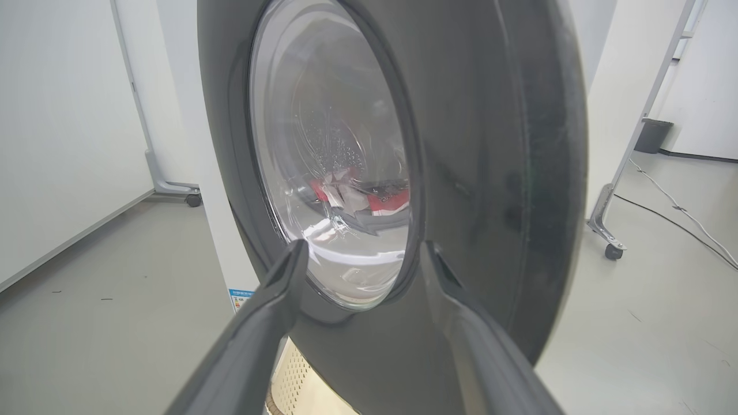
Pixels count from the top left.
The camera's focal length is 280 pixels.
Check whether the distance from the camera to pixel [619, 144] exceeds 0.51 m. (Y/N) -> Y
depth of pixel [129, 305]
Report lengths in metres. Reply in plain English. -> The range from the camera to pixel [129, 305] is 0.693 m.
how far away is pixel [594, 307] from pixel [676, 379]
Report lengths in metres. Reply in plain English. -> Taking depth into account, pixel [676, 379] and pixel [594, 307] are 0.226 m apart.
Taking depth into account, what's the distance between pixel [129, 305] and pixel [619, 144]? Report lengths in metres. Reply in plain English. -> From pixel [129, 305] to pixel [619, 144] it is 1.538 m.
